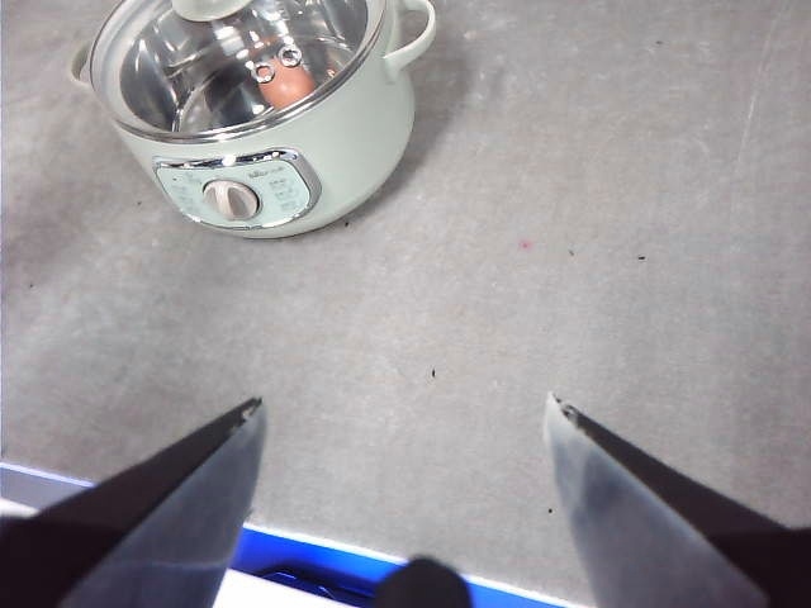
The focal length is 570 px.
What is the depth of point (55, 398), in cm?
46.7
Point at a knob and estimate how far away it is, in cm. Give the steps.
Location: (232, 199)
Edge pixels: (205, 200), (257, 200)
Apparent size = 257 - 205 = 52 px
Actual size: about 3.8 cm
Distance = focal length * actual size / apparent size = 570 * 3.8 / 52 = 41.7 cm
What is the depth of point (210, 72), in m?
0.500
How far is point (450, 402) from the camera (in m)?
0.415
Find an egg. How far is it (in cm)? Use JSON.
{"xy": [292, 85], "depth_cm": 50.5}
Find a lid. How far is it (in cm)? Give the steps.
Location: (184, 70)
Edge pixels: (90, 70), (352, 70)
Apparent size = 352 - 90 = 262 px
Actual size: about 20.0 cm
Distance = focal length * actual size / apparent size = 570 * 20.0 / 262 = 43.5 cm
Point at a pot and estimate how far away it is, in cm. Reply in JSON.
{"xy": [294, 114], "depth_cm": 38.3}
